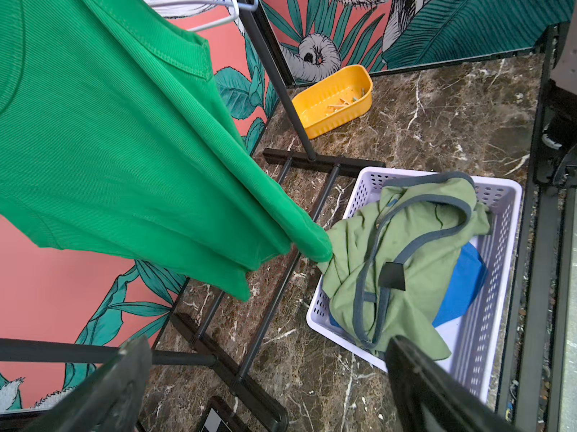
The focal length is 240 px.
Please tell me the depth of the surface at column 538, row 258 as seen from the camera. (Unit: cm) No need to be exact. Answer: 45 centimetres
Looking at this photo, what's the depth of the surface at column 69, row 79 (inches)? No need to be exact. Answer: 7 inches
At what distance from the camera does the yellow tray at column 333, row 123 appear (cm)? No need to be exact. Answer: 74 centimetres
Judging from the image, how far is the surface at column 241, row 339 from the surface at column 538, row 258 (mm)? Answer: 589 millimetres
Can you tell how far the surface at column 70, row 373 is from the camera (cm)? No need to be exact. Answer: 55 centimetres
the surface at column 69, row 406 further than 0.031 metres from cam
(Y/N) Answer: Y
